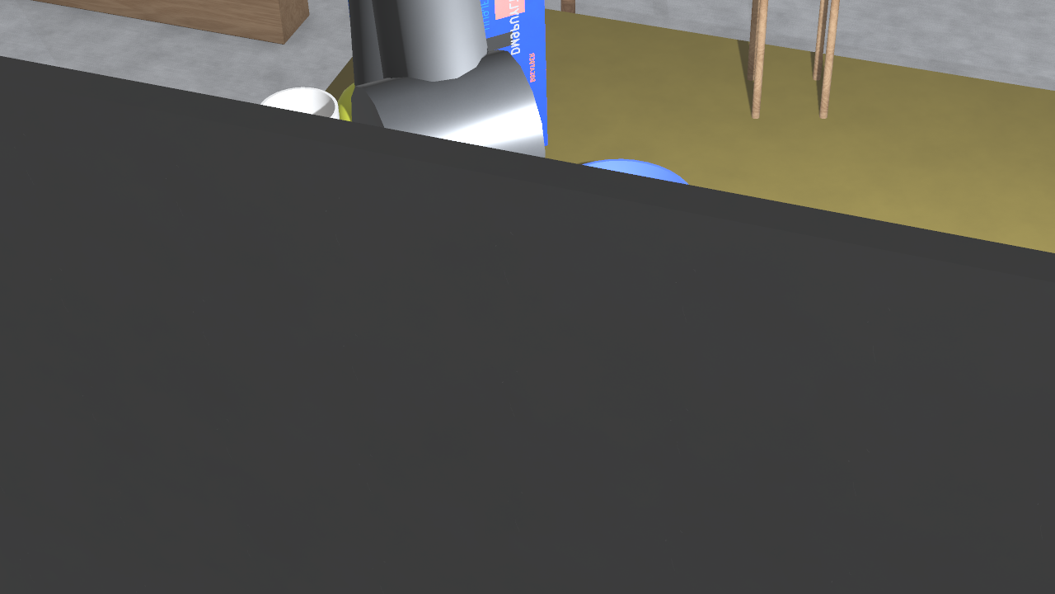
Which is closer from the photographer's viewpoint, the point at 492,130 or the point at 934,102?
the point at 492,130

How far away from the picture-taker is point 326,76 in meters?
3.18

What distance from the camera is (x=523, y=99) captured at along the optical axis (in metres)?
1.00

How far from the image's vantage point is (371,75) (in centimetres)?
123.6

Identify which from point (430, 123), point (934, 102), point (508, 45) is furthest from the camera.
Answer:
point (934, 102)

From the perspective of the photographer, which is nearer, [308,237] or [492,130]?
[308,237]

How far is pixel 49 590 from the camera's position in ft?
3.75

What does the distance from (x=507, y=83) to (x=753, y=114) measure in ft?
2.68

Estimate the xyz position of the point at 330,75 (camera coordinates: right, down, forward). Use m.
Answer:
(-0.374, -0.421, 3.186)

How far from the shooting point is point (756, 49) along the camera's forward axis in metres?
1.81

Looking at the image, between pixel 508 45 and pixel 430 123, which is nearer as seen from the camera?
pixel 430 123

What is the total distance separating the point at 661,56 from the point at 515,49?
0.898 ft

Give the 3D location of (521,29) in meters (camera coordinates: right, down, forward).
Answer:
(-0.006, -0.263, 1.648)

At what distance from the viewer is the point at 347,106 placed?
171.8cm

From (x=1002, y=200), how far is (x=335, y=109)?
66.8 centimetres

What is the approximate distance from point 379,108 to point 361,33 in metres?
0.25

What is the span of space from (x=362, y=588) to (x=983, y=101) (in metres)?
1.05

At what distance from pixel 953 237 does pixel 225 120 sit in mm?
348

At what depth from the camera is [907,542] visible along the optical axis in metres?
0.83

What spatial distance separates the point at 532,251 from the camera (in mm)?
796

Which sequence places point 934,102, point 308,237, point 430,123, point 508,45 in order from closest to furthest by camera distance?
1. point 308,237
2. point 430,123
3. point 508,45
4. point 934,102

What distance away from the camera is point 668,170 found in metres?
1.65

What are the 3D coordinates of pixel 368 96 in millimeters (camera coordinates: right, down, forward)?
(-94, -118, 992)
